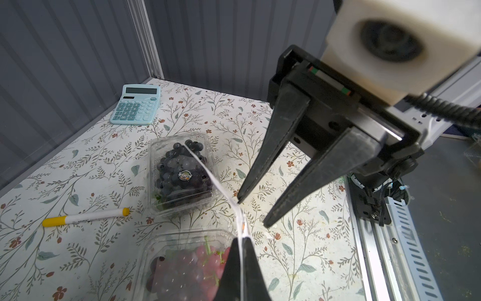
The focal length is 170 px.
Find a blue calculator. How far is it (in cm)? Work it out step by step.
Location: (137, 105)
Edges: (117, 103), (159, 105)
Size in pixels = √((159 - 117)² + (105 - 103)²) = 42 px
True size ≈ 12.5 cm
Depth = focal length × true size / size in pixels = 170 × 12.5 / 42 = 50.6 cm
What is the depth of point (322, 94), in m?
0.10
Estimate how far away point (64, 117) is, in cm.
45.6
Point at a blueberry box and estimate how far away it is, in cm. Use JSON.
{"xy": [181, 187], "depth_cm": 31.1}
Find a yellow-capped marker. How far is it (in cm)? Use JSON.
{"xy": [59, 221], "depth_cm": 30.7}
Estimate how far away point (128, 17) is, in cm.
57.0
